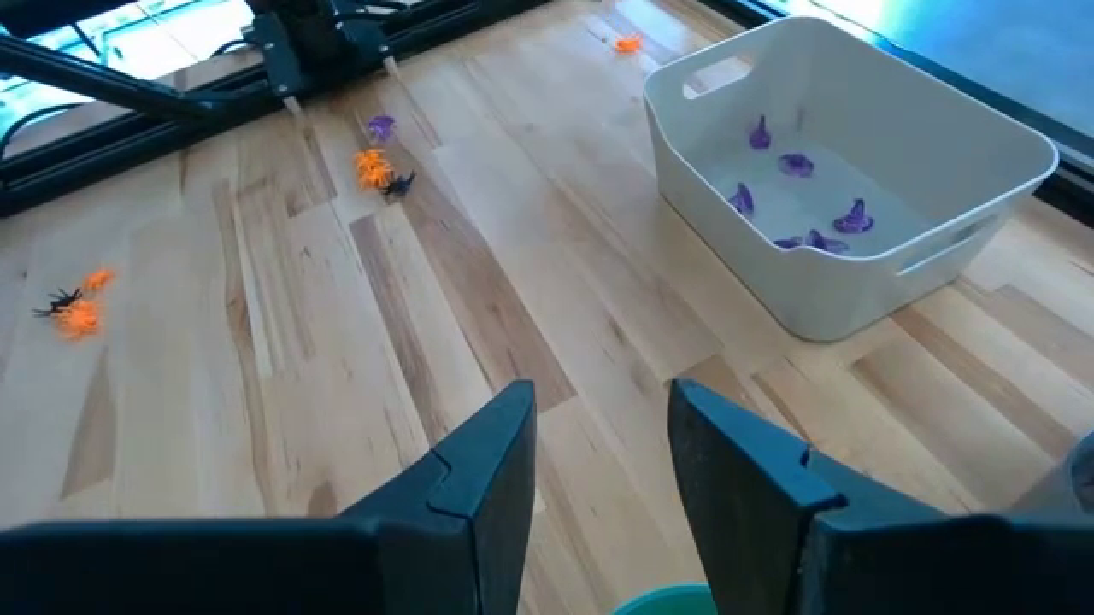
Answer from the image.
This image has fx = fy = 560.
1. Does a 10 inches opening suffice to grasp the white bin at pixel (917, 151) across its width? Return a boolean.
true
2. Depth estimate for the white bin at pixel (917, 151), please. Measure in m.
Approximately 0.338 meters.
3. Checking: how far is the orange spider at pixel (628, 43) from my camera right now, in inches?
Looks like 21.2 inches.
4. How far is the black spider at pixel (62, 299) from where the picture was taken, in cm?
Looks like 43.6 centimeters.
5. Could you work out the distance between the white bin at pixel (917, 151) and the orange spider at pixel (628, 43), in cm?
About 29.8 centimeters.
